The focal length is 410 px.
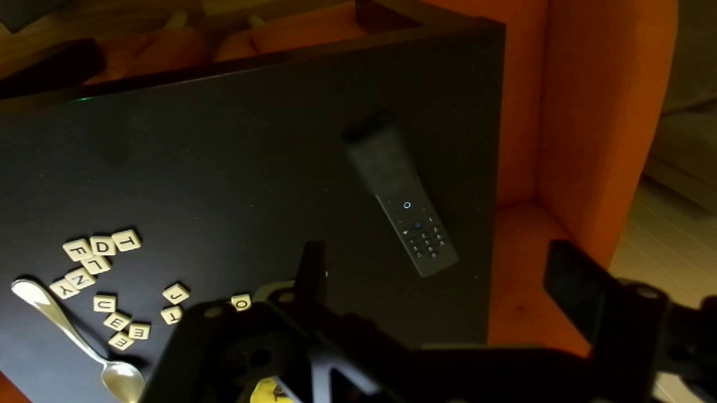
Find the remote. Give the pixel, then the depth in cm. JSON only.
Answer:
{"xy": [423, 232], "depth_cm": 41.0}

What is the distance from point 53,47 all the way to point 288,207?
1.694ft

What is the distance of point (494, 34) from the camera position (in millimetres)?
349

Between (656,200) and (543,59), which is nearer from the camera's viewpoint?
(543,59)

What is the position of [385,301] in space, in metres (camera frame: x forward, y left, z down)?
(0.498, -0.029, 0.119)

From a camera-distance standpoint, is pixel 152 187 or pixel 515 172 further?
pixel 515 172

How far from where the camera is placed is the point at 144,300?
0.425 meters

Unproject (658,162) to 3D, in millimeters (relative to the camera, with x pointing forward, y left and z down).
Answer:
(1079, -779, -109)

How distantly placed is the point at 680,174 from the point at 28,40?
1681 mm

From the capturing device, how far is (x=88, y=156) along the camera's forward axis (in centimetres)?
33.9

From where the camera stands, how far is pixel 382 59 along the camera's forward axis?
0.344m

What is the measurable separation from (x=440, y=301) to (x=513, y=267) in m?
0.496

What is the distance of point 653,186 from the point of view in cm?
111.4

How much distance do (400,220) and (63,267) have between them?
322mm

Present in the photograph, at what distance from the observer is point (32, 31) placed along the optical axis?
1.045m

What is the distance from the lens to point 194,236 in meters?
0.400

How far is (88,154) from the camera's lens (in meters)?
0.338

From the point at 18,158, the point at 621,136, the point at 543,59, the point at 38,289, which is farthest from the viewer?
the point at 543,59
